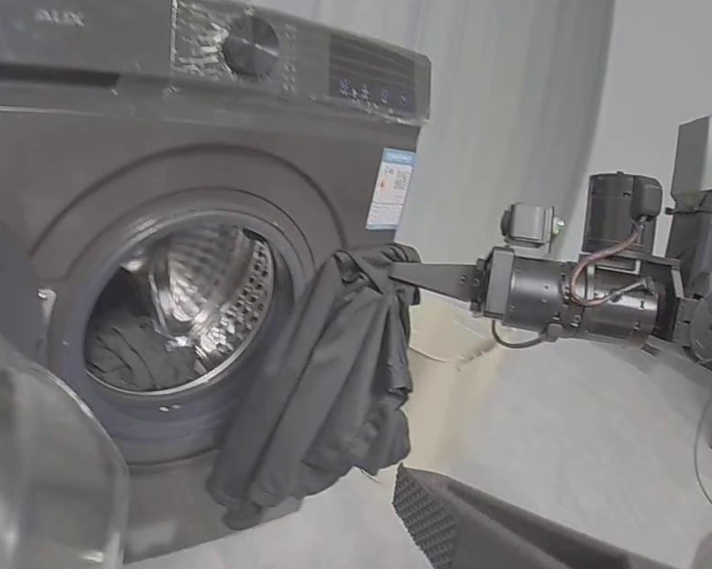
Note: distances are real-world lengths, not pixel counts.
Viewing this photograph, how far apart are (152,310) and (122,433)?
0.321 m

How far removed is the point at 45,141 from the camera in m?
0.324

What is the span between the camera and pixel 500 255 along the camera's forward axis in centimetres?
37.4

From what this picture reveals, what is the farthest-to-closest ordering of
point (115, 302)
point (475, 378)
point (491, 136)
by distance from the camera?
point (491, 136)
point (475, 378)
point (115, 302)

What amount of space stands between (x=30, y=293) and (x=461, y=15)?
1.543m

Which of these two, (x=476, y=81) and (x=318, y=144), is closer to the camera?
(x=318, y=144)

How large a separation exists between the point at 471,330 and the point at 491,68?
0.959 meters

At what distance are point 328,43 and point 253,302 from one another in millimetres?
394

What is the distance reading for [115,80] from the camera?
347 mm

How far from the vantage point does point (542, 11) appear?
1725 millimetres

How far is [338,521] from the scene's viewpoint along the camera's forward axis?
930 millimetres

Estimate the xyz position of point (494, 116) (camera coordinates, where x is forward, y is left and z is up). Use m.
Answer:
(1.750, -0.541, 0.603)

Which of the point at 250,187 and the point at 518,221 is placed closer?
the point at 518,221

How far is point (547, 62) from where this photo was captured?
1.871 m

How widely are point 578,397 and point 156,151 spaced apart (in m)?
1.789

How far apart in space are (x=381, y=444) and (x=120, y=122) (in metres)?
0.414

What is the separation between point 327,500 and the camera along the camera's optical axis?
0.973 meters

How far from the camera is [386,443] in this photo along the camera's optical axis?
49.8 cm

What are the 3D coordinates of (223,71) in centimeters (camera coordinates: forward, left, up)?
(40.8, 11.6, 20.5)

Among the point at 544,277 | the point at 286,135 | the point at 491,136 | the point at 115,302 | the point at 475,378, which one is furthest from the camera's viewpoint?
the point at 491,136

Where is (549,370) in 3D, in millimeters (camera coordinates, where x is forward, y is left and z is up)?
(1926, -784, -338)

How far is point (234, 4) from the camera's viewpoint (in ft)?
1.312

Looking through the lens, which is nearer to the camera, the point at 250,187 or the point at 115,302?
the point at 250,187
